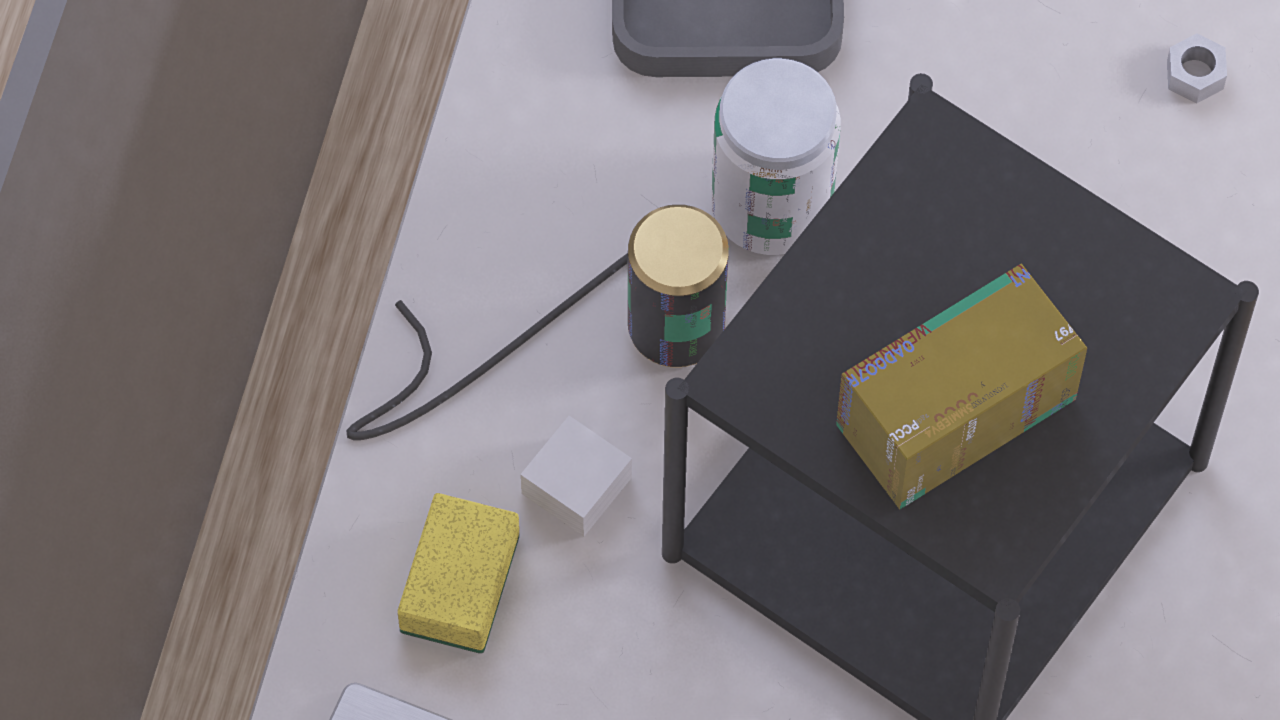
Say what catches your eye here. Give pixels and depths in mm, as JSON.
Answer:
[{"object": "nut", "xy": [1202, 54], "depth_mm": 3150}, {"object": "box", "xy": [960, 386], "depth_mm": 2679}]

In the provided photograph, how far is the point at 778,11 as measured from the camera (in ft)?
10.40

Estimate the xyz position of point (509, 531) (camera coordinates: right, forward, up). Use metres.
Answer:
(-0.085, 2.970, -0.112)

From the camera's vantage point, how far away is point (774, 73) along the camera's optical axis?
299.5 centimetres

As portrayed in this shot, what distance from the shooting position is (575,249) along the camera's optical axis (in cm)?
309.7

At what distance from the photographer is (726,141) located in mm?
2988

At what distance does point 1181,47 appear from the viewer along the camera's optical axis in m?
3.14

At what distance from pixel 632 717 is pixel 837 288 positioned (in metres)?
0.35

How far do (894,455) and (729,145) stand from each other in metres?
0.38

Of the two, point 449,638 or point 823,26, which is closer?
point 449,638

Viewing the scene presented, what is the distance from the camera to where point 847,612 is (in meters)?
2.97

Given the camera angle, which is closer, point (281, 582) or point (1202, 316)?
point (1202, 316)

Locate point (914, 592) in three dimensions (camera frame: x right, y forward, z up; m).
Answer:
(0.180, 2.975, -0.153)

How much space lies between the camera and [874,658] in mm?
2956

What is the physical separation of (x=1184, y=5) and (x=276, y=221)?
3.221 feet

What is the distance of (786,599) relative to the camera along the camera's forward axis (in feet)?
9.75

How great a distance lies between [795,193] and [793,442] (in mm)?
307

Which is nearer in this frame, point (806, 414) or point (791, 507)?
point (806, 414)
